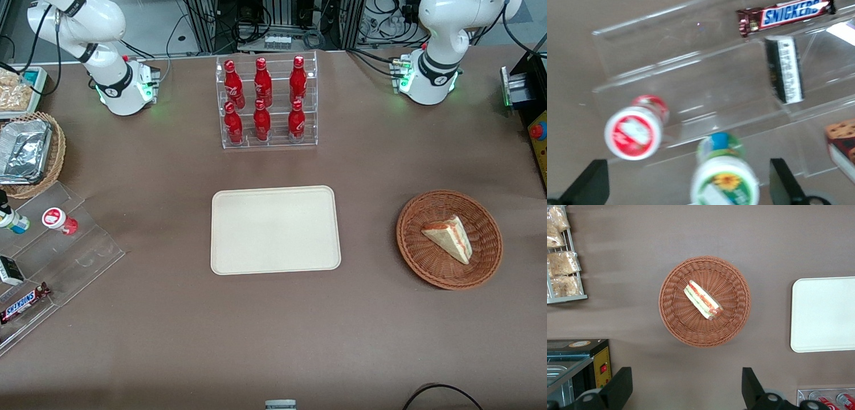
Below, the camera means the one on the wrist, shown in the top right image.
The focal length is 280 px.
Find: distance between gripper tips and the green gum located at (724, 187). About 9 cm
